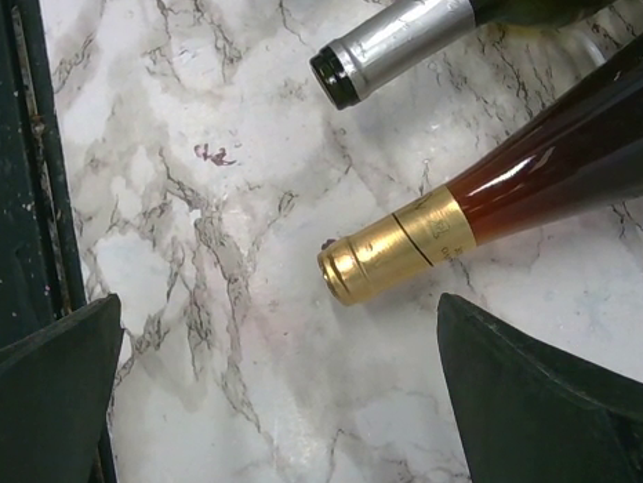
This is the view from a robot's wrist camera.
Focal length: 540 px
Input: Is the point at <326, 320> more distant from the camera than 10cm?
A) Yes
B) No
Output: A
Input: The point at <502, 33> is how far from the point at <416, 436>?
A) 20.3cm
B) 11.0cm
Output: A
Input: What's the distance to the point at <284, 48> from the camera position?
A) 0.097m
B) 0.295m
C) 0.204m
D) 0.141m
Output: B
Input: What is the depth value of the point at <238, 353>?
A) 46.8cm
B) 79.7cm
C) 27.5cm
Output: C
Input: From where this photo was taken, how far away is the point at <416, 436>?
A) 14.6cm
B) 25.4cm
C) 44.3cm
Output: B
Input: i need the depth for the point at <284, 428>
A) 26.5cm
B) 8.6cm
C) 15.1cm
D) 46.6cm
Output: A
